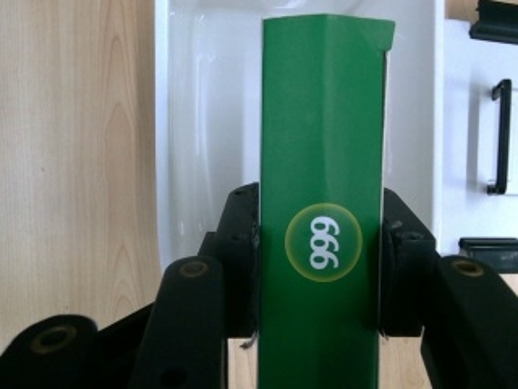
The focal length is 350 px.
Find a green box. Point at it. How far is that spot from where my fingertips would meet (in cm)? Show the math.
Where the fingertips would meet: pixel (308, 214), depth ≈ 11.2 cm
Green box: pixel (322, 49), depth ≈ 8.0 cm
Forward = object depth - fingertip depth = 8.0 - 11.2 = -3.2 cm
Right of the fingertips ≈ 0.1 cm
Down from the fingertips ≈ -3.9 cm
Total distance = √(forward² + right² + down²) = √((-3.2)² + 0.1² + (-3.9)²) = 5.0 cm
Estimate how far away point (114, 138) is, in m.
0.31
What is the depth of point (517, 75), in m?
0.35
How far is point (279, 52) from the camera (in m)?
0.08
